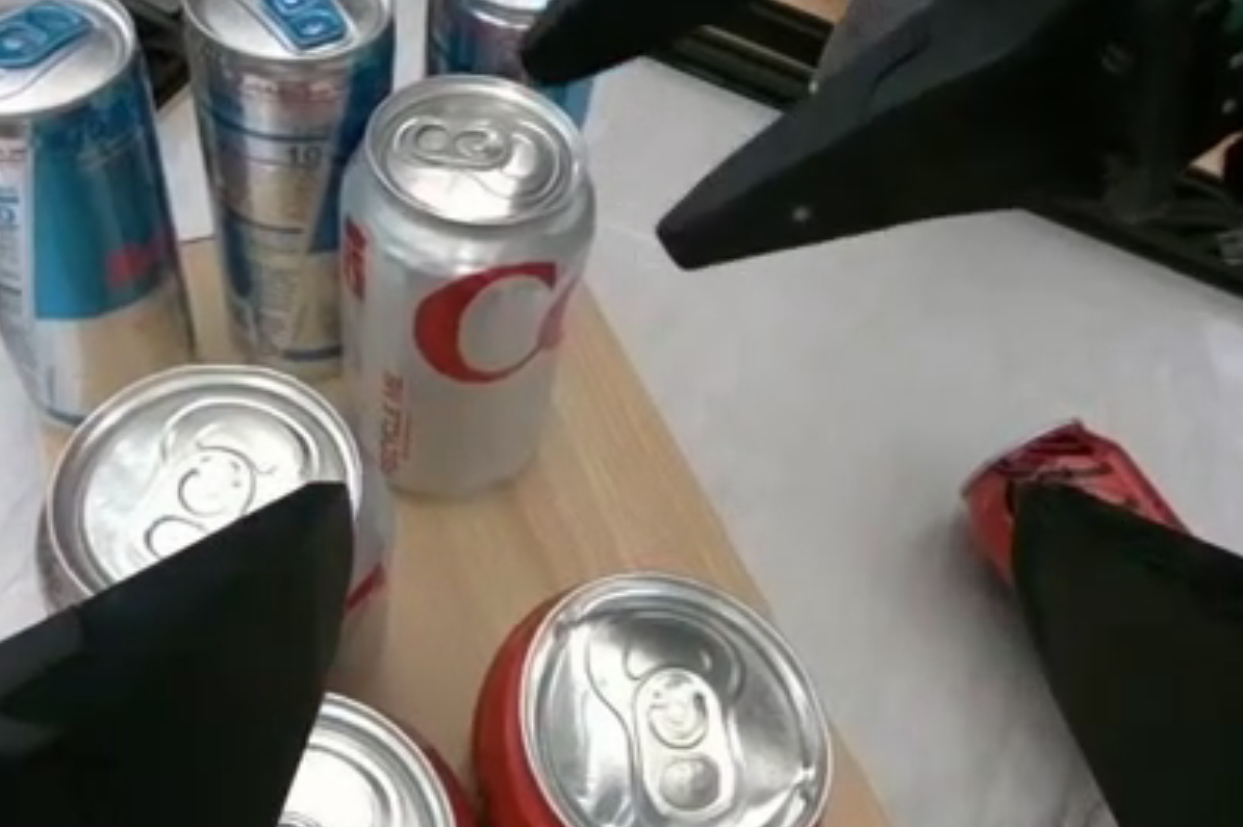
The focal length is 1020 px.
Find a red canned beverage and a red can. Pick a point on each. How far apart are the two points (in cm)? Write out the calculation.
Red canned beverage: pixel (651, 725), depth ≈ 17.0 cm
Red can: pixel (1066, 457), depth ≈ 35.7 cm
Offset in the image plane ≈ 16.3 cm
Depth offset = 35.7 − 17.0 = 18.7 cm
Straight-line distance = √(offset in the image plane² + depth offset²) = √(16.3² + 18.7²) = 24.8 cm
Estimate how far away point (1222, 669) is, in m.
0.07
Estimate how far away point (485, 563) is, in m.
0.31
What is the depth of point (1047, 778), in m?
0.35
